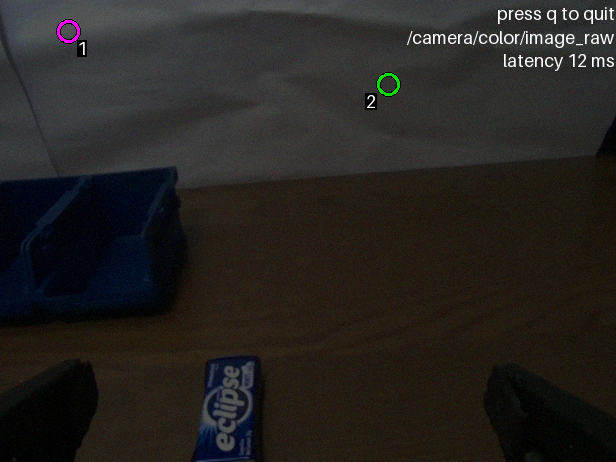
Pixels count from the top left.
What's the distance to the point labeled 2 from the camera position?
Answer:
around 56.8 centimeters
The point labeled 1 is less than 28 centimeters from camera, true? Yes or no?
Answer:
no
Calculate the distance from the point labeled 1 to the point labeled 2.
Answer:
around 40.1 centimeters
